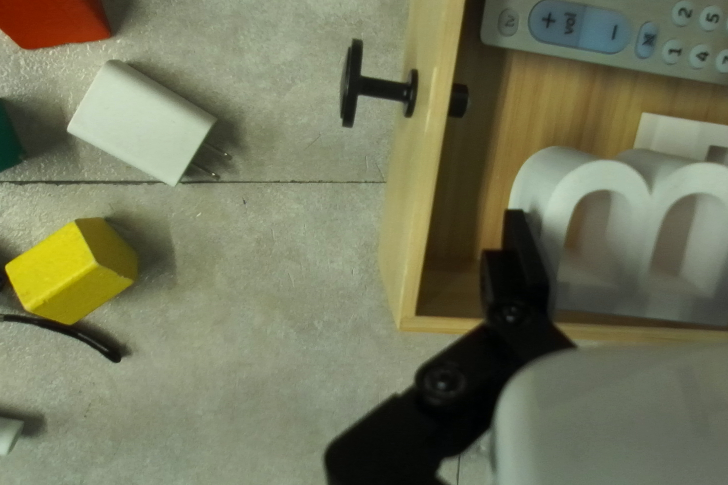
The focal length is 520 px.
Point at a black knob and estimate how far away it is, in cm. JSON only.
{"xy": [357, 84], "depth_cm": 17.0}
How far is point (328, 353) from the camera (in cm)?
33.5
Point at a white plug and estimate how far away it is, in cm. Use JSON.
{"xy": [137, 120], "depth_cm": 24.6}
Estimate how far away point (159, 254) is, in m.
0.29
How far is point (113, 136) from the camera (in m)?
0.25
